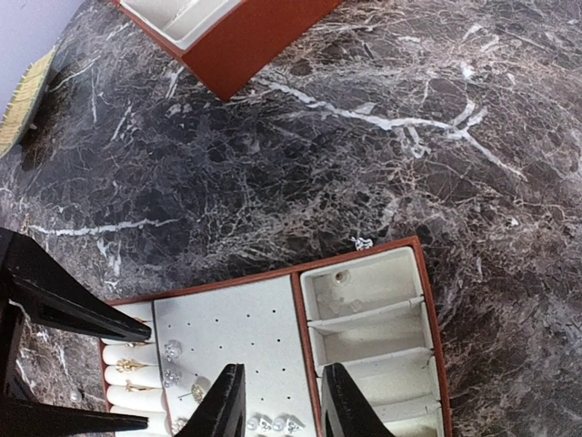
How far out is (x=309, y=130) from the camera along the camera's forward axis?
0.620 feet

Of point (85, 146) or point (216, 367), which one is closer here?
point (216, 367)

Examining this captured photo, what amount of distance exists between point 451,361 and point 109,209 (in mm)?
270

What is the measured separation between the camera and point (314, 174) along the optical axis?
181 millimetres

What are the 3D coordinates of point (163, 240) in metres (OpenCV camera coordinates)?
(-0.084, 0.015, 0.209)

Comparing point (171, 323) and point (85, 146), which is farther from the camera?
point (85, 146)

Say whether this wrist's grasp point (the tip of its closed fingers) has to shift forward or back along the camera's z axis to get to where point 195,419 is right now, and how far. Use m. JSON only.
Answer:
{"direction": "back", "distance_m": 0.032}

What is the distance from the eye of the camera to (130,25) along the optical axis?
0.33m

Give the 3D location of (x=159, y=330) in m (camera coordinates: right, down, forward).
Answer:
(-0.072, 0.066, 0.166)

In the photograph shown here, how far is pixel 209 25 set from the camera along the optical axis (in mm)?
166

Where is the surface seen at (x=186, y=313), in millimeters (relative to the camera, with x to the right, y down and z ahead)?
(-53, 52, 163)

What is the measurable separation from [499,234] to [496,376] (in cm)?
7.4

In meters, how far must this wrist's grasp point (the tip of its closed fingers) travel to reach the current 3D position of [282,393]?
0.05

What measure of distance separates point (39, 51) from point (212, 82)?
620 millimetres

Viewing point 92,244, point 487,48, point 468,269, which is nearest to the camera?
point 468,269

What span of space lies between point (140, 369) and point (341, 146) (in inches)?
7.27

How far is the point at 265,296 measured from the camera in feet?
0.49

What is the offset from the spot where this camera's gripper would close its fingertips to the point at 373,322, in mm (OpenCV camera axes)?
(43, -2, 47)

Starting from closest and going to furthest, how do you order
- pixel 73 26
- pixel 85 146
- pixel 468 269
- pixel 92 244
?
pixel 468 269
pixel 92 244
pixel 85 146
pixel 73 26

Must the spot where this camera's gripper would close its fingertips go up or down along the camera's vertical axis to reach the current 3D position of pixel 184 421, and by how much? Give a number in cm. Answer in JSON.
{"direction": "down", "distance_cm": 6.3}

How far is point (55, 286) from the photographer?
0.11 m

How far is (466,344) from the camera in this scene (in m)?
0.13

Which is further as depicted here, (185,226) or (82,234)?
(82,234)

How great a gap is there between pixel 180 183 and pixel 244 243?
7.1 centimetres

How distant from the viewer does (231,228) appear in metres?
0.19

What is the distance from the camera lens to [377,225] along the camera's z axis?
0.16 meters

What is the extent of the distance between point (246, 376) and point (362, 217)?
103 millimetres
